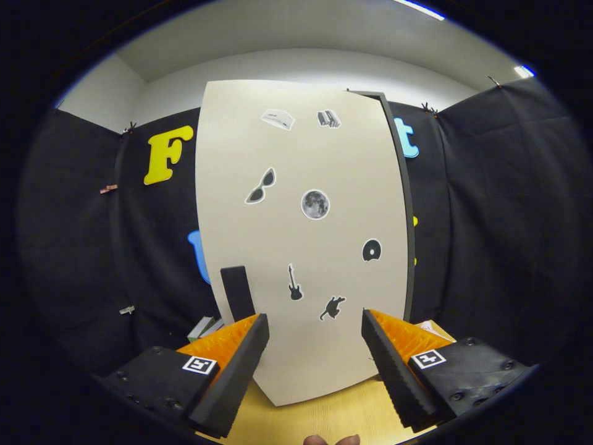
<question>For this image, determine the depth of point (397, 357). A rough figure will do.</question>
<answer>7 centimeters</answer>
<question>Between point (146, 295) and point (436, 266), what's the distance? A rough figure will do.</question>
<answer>164 centimeters</answer>
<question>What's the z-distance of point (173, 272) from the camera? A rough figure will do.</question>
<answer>82 centimeters</answer>
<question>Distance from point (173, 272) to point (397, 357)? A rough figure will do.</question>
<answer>101 centimeters</answer>
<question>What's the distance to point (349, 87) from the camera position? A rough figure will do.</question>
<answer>94 centimeters</answer>
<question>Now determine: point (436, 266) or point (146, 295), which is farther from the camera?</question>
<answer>point (436, 266)</answer>
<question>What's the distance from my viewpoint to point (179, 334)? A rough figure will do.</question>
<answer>80 centimeters</answer>
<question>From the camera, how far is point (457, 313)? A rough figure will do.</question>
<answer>83 centimeters</answer>
